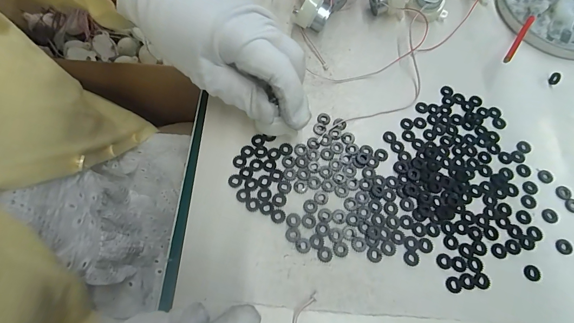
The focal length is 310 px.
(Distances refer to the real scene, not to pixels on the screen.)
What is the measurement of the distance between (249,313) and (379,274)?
10.6 centimetres

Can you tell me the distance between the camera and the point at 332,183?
0.238 meters

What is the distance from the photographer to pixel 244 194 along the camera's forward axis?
0.232 m

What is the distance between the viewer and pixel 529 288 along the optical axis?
0.703ft

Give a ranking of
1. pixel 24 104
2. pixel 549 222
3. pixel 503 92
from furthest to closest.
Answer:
pixel 503 92 → pixel 549 222 → pixel 24 104

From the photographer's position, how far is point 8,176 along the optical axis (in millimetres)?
184

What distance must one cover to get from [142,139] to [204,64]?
21.7 cm

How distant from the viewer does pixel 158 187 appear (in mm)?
373

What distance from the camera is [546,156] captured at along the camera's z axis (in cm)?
25.1

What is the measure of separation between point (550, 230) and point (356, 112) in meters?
0.168

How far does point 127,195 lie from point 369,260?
0.822ft

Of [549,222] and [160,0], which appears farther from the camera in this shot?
[549,222]

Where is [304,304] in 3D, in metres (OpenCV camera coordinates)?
(0.012, 0.095, 0.204)

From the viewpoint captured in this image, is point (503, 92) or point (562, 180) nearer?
point (562, 180)

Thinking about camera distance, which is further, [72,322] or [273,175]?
[72,322]

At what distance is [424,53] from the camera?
29.0 cm

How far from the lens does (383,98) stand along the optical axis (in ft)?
0.879

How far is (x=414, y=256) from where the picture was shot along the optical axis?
219 mm

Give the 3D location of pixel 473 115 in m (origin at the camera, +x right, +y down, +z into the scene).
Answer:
(0.160, -0.039, 0.264)

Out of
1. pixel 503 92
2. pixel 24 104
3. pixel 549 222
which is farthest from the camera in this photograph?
pixel 503 92

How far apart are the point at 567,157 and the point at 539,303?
12.3cm

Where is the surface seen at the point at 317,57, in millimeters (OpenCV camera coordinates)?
(28, -96, 285)

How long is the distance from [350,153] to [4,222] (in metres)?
0.231
